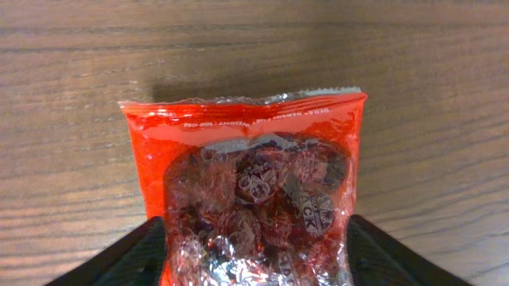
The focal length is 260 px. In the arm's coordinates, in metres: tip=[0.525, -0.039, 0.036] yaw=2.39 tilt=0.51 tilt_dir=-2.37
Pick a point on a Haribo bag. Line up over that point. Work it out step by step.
Haribo bag: at (248, 160)
Going straight down, the gripper lands at: (251, 232)
Error right in the image ≈ -0.001 m
Error up in the image ≈ 0.028 m
Image right, in the arm's axes = (cos(yaw), sin(yaw)) = (cos(2.39), sin(2.39)) = (-0.731, 0.683)
Image up, in the arm's axes = (-sin(yaw), cos(yaw)) = (-0.683, -0.731)
Move = error right · image right + error up · image up = -0.001 · (-0.731, 0.683) + 0.028 · (-0.683, -0.731) = (-0.018, -0.021) m
New position = tip + move = (0.525, -0.039) + (-0.018, -0.021) = (0.507, -0.060) m
Distance to move = √((-0.018)² + (-0.021)²) = 0.028 m
Lined up before the move (within 0.02 m)? 0.028 ≥ 0.02, so no
